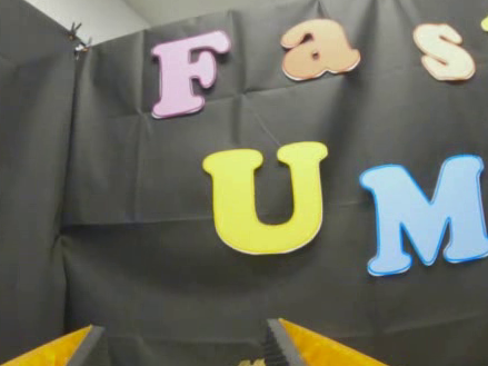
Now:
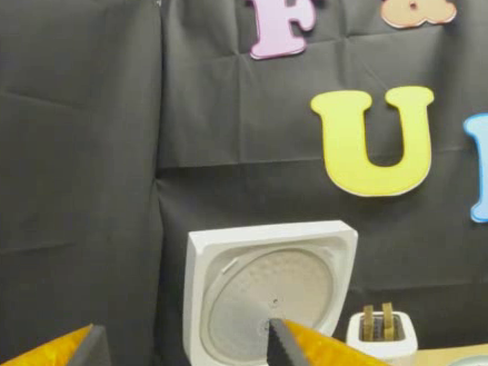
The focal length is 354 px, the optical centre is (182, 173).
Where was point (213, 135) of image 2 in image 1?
[112, 194]
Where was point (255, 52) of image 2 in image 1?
[155, 111]
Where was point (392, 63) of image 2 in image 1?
[289, 118]
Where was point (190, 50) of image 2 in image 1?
[98, 108]
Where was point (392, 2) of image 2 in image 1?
[295, 53]
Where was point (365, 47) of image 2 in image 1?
[262, 102]
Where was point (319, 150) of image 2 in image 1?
[210, 210]
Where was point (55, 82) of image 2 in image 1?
out of view
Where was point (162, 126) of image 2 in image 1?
[69, 182]
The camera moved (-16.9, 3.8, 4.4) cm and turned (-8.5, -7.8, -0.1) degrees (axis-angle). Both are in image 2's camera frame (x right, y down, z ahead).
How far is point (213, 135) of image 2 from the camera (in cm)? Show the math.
Same point in image 1: (112, 194)
Lens distortion: too large to triangulate
Estimated depth ~ 111.5 cm
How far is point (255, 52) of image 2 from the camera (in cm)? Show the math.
Same point in image 1: (155, 111)
Lens distortion: too large to triangulate
Estimated depth ~ 108.7 cm
